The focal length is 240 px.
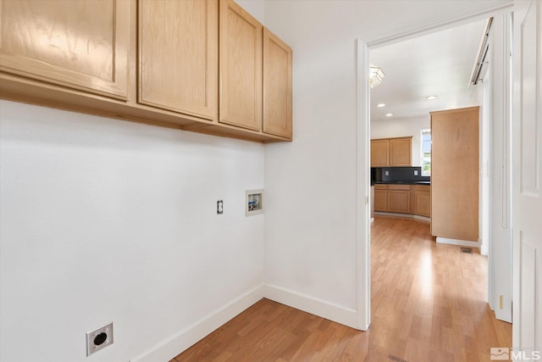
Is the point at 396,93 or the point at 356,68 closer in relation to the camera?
the point at 356,68

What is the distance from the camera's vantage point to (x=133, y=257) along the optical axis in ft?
4.45

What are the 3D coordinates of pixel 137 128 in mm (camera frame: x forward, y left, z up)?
(1383, 770, 303)

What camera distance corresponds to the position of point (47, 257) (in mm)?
1061

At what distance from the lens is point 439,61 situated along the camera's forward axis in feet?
11.0

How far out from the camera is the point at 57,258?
3.56 ft

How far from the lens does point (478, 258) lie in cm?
341

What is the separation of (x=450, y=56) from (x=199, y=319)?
422 centimetres

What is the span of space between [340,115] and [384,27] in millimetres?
676

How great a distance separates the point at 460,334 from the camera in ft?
5.80

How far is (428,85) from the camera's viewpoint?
168 inches

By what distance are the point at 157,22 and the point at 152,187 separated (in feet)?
2.89

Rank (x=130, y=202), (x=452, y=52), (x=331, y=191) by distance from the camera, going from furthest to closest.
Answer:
(x=452, y=52) > (x=331, y=191) > (x=130, y=202)

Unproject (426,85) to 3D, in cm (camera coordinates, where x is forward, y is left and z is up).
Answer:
(427, -277, 171)

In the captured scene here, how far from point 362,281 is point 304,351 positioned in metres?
0.64

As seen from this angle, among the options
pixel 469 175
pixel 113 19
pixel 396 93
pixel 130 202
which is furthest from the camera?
pixel 396 93

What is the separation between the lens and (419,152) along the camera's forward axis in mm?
6707

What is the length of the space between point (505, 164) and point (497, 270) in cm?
89

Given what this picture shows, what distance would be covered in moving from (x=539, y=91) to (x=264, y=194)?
6.13 ft

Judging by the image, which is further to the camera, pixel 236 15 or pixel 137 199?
pixel 236 15

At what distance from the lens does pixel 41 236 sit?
104 centimetres

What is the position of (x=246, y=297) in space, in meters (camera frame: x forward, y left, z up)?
(2.13, 0.22, -1.04)
